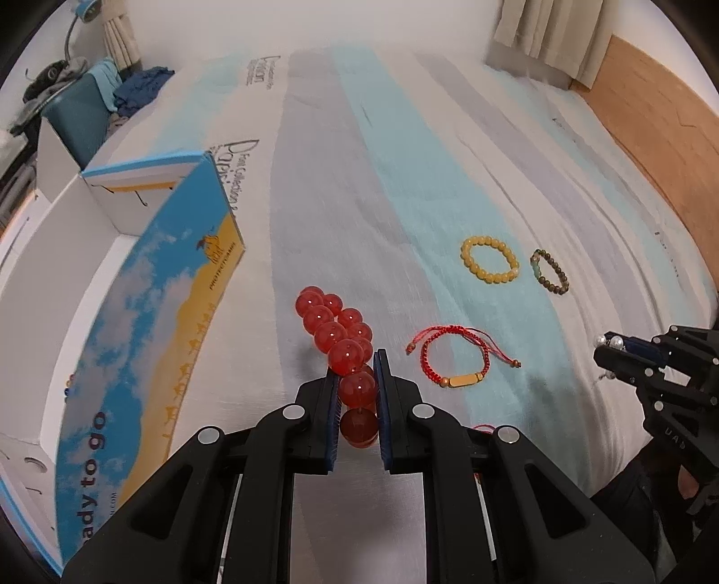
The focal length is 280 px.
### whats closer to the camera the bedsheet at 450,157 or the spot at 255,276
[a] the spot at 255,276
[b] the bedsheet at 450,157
a

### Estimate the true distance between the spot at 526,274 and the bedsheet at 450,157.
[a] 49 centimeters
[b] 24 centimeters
b

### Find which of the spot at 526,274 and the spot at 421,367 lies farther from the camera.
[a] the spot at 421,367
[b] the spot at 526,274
b

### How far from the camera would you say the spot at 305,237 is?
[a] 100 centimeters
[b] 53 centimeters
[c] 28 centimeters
c

